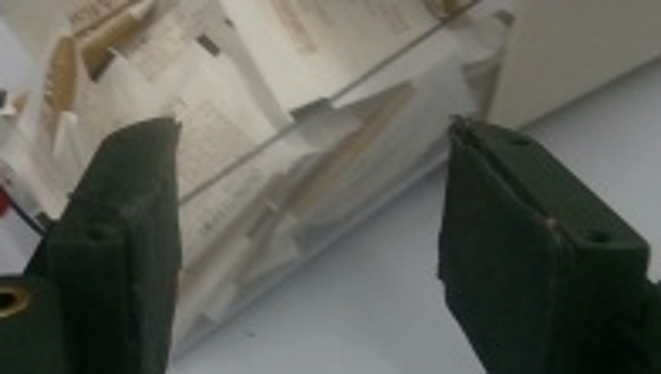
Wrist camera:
Tell me the distance from the viewpoint to the point at 325,187.
Answer: Its depth is about 18.4 cm.
Tell me the distance from the viewpoint to the point at 362,136.
Answer: Its depth is about 18.2 cm.
Tell me the distance from the viewpoint to the point at 409,251.
Answer: Its depth is about 22.0 cm.
Tell me the distance from the viewpoint to the point at 261,271.
Answer: Its depth is about 19.3 cm.
